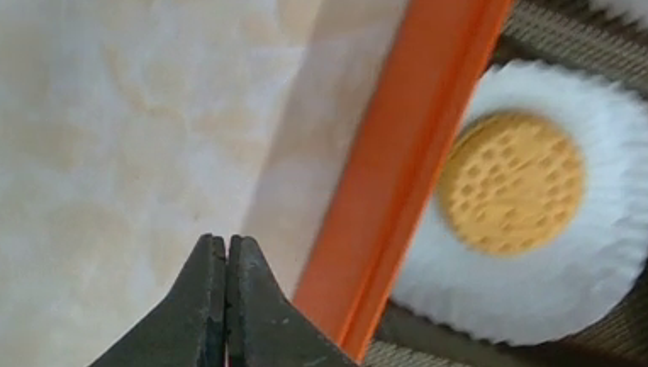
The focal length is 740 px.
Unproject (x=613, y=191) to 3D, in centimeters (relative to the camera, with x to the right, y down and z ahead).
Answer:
(9.7, 0.2, 26.5)

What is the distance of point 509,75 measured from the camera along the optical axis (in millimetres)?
241

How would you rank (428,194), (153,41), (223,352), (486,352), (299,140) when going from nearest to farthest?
(223,352) → (428,194) → (153,41) → (299,140) → (486,352)

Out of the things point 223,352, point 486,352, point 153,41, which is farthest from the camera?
point 486,352

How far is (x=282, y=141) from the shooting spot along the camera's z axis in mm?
244

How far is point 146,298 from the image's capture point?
0.820ft

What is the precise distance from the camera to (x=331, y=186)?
0.827 ft

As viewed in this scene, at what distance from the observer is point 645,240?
26.9cm

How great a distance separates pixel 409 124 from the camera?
0.688ft

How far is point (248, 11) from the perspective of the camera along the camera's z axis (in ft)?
0.748

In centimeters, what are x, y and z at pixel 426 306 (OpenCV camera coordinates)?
(3.4, 4.1, 25.6)

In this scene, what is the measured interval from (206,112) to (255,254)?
0.115 meters

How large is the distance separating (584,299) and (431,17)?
0.373 ft

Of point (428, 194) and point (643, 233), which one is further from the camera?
point (643, 233)

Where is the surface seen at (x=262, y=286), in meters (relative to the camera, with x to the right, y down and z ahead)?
(-0.010, 0.015, 0.112)

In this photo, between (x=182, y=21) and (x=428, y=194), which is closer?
(x=428, y=194)

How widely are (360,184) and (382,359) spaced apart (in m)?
0.065

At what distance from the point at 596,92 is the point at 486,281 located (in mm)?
72

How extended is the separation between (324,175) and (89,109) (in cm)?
8.1

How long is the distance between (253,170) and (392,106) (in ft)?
0.169

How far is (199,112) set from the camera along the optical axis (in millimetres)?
234

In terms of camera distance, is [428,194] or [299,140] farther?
[299,140]

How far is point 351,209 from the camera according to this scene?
23.3 centimetres
